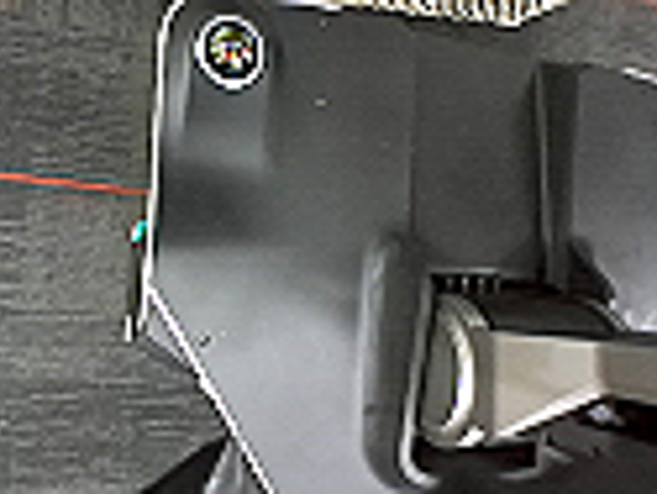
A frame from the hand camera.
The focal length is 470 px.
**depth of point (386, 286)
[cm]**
41.9 cm.

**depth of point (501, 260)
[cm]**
50.7 cm.

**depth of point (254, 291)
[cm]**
38.8 cm.

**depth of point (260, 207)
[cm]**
39.0 cm.

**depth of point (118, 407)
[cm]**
65.2 cm.

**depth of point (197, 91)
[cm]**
37.0 cm.

